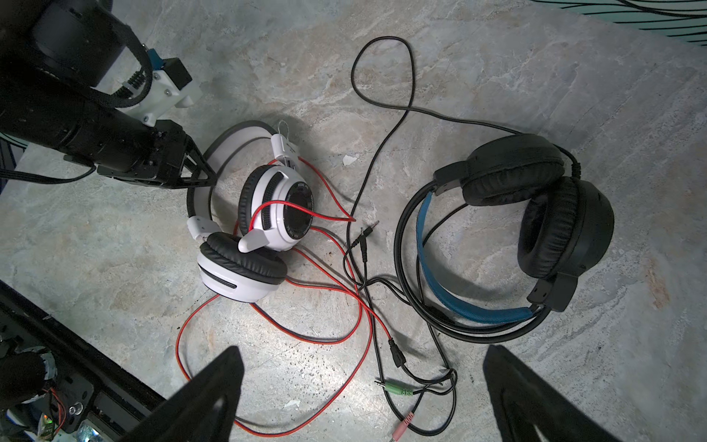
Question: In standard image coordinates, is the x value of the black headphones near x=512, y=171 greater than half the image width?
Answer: yes

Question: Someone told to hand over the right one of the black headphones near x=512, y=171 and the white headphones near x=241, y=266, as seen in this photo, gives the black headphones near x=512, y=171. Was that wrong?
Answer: no

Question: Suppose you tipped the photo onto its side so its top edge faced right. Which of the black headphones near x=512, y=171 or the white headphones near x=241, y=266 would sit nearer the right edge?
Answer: the black headphones

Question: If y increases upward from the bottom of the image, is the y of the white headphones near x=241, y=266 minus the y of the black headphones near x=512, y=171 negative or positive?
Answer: negative

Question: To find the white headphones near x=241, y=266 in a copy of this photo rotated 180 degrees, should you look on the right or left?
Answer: right

